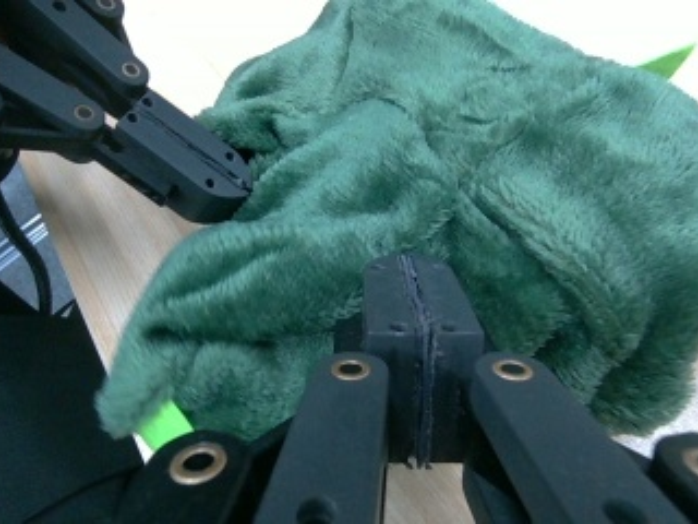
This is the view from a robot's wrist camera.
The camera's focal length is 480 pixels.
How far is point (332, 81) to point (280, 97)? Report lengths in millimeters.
19

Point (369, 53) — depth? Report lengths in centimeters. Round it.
15

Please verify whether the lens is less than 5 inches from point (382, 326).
Yes.

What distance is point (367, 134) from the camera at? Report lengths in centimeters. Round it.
13

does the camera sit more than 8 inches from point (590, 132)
No.

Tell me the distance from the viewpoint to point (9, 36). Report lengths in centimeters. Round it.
14

